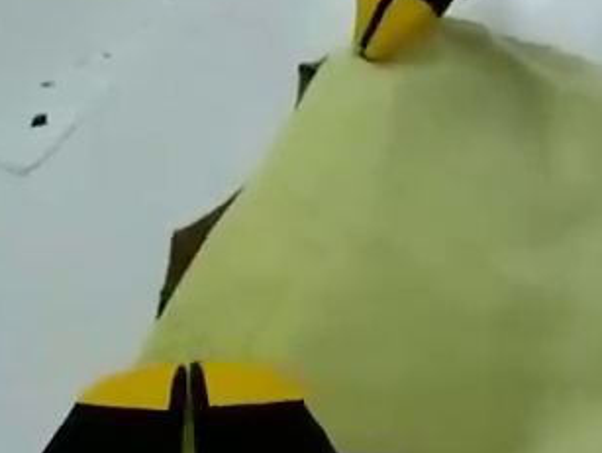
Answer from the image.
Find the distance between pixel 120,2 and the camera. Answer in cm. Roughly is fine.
26

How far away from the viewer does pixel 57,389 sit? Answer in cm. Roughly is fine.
11

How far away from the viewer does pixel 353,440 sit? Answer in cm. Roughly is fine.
12

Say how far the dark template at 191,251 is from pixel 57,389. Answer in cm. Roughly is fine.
7

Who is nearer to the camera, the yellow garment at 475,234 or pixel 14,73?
yellow garment at 475,234

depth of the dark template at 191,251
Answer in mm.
151

